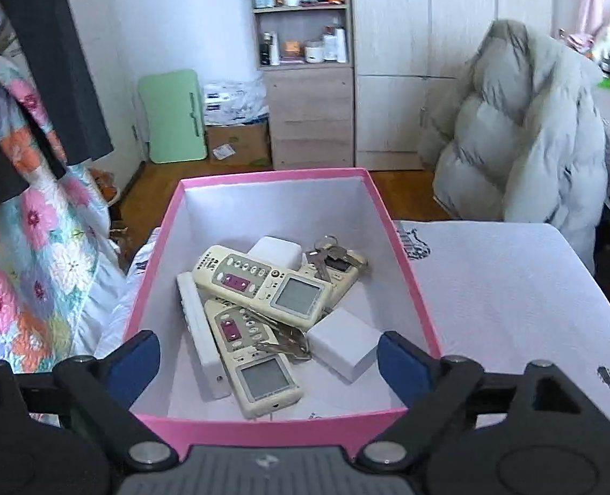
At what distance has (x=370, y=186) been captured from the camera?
0.408 metres

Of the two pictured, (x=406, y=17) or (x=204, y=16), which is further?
(x=204, y=16)

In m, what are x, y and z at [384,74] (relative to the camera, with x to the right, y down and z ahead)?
(0.414, -0.865, 1.867)

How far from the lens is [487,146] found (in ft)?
3.220

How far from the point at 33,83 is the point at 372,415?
109.5cm

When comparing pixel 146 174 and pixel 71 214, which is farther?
pixel 146 174

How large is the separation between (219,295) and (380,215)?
17.5 cm

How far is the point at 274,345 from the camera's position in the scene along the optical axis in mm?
352

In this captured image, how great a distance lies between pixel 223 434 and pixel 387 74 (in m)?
1.983

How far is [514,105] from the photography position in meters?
0.890

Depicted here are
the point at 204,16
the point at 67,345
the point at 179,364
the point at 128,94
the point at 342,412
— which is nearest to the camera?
the point at 342,412

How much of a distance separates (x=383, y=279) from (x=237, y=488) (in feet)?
1.062

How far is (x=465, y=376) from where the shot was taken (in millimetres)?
85

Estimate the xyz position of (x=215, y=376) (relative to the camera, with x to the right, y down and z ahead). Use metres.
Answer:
(-0.071, 0.105, 0.307)

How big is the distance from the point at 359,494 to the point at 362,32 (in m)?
2.025

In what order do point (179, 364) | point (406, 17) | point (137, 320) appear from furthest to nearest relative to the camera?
point (406, 17)
point (179, 364)
point (137, 320)

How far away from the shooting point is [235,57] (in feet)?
6.860

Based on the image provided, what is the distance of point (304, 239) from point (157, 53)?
2.158 metres

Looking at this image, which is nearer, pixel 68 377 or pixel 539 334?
pixel 68 377

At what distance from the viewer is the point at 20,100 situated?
2.588 ft

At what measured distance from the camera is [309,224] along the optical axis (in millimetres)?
461

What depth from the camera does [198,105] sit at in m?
2.266

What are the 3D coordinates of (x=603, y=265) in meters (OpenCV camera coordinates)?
(0.852, 0.054, 0.902)
